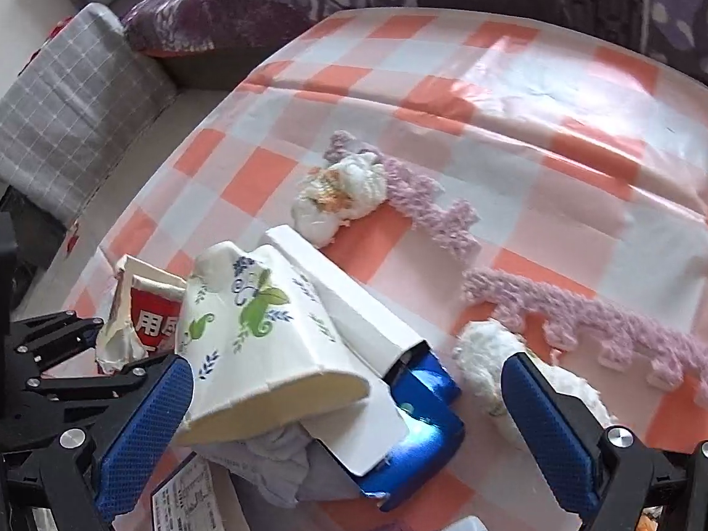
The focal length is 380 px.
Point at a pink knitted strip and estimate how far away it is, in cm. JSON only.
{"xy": [412, 191], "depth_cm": 22.1}
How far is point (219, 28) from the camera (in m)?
0.67
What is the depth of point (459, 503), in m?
0.14
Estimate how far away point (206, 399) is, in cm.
12.5
